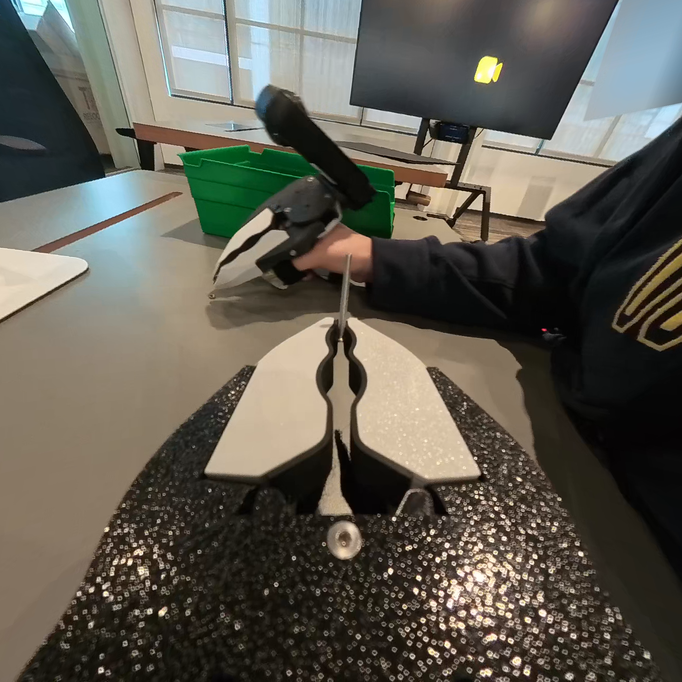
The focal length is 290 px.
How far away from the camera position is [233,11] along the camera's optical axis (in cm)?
294.6

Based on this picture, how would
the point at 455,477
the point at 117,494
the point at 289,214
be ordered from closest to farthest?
the point at 455,477
the point at 117,494
the point at 289,214

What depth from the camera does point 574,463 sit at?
0.202 m

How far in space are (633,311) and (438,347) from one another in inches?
5.55

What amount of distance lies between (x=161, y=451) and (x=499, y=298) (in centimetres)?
32.3

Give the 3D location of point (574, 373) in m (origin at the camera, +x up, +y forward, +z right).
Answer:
(-0.028, 0.244, 0.199)

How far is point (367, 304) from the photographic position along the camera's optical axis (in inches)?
13.37

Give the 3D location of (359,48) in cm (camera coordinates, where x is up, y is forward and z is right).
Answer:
(211.9, 207.3, 13.3)

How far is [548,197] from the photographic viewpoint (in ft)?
11.764

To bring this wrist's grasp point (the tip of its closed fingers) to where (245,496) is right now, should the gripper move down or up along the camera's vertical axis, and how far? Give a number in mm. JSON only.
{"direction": "down", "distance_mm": 42}

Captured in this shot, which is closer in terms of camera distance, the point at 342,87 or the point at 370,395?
the point at 370,395

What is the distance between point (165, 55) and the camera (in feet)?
10.385

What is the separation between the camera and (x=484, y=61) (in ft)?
6.838

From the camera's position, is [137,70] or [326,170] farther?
[137,70]

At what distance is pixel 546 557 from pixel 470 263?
29.5cm

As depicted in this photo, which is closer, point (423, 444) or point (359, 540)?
point (359, 540)

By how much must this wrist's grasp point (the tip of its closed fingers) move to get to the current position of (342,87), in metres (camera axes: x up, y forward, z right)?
(2.874, 3.106, 0.022)

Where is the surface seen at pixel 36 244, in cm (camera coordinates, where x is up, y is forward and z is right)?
(11.6, 34.5, -36.8)

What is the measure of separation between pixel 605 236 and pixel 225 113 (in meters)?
4.376

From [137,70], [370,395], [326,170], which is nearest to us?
[370,395]

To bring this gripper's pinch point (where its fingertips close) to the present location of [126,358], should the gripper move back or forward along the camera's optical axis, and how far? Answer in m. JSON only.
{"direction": "forward", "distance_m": 0.079}

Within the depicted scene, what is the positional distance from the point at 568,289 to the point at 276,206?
0.992 ft

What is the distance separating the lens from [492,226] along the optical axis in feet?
11.506

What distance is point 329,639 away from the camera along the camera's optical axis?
40 millimetres

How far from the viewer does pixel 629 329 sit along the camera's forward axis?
18.2 cm

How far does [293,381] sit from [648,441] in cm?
21.9

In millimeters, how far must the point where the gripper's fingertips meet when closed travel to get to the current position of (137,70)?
4728
